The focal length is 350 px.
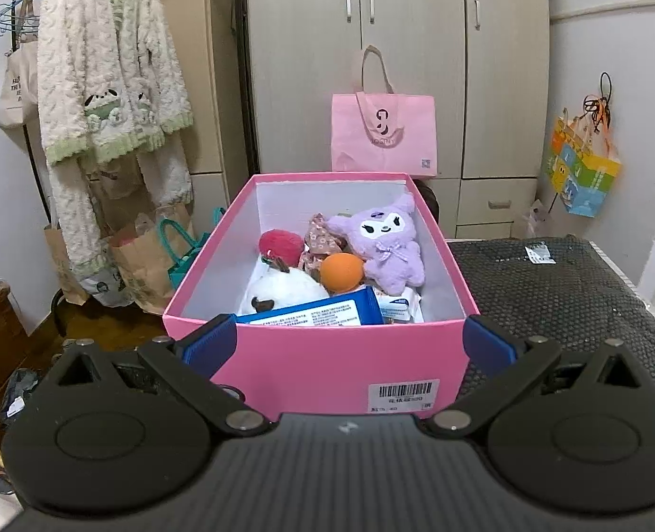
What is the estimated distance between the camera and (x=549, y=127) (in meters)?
1.048

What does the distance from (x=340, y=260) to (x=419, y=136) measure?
2.494 ft

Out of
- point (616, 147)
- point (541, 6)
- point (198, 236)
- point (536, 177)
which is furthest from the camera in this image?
point (198, 236)

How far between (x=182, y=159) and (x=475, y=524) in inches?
53.10

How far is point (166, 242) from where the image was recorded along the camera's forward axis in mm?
1064

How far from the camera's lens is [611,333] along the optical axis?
0.992 ft

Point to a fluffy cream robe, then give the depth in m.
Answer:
(105, 85), 0.715 m

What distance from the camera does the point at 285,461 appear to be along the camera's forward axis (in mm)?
53

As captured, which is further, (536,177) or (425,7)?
(536,177)

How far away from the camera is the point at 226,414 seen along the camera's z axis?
66mm

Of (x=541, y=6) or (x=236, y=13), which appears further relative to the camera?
(x=236, y=13)

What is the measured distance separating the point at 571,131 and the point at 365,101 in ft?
2.070

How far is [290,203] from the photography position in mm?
462

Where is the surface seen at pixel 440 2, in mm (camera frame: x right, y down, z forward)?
(349, -827, 844)

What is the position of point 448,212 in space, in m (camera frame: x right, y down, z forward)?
(0.446, -0.193, 1.246)

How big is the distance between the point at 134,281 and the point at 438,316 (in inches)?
41.97

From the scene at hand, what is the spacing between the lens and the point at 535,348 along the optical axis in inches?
3.23

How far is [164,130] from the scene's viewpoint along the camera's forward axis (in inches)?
39.28
